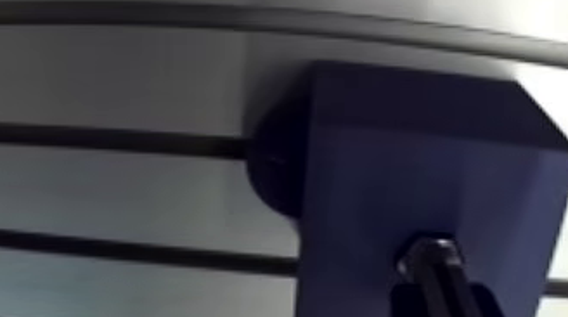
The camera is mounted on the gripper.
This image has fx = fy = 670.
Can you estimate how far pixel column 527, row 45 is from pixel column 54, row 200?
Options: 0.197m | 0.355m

0.197m

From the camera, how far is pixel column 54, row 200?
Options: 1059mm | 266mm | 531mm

266mm

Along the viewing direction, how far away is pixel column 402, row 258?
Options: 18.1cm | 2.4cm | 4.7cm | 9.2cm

18.1cm

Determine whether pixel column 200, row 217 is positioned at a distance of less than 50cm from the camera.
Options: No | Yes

Yes

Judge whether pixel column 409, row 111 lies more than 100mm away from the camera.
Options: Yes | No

Yes

